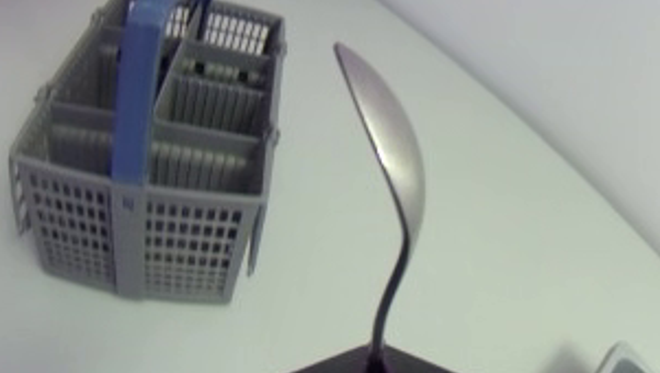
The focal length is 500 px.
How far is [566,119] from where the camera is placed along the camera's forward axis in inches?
25.51

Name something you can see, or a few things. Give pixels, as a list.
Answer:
- metal spoon (391, 163)

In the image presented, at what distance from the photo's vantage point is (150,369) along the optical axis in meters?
0.294

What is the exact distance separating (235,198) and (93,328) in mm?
146

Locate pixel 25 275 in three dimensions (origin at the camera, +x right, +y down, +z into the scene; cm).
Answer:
(-22.1, 5.8, 30.7)

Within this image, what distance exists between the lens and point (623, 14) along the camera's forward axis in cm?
54.0

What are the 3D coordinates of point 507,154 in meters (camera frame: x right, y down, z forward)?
(0.224, -0.043, 0.606)

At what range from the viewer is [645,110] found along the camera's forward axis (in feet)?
1.828

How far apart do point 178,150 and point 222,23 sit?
165 millimetres

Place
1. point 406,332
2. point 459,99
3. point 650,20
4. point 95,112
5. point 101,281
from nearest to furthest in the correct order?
point 95,112 < point 101,281 < point 406,332 < point 650,20 < point 459,99

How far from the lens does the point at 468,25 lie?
72.2cm

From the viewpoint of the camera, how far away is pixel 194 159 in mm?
309

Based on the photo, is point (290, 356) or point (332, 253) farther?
point (332, 253)

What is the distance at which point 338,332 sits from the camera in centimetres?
35.9

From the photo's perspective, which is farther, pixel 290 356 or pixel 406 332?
pixel 406 332

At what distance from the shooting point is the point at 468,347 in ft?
1.252

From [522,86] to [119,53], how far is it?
1.817ft

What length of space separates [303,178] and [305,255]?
87 mm
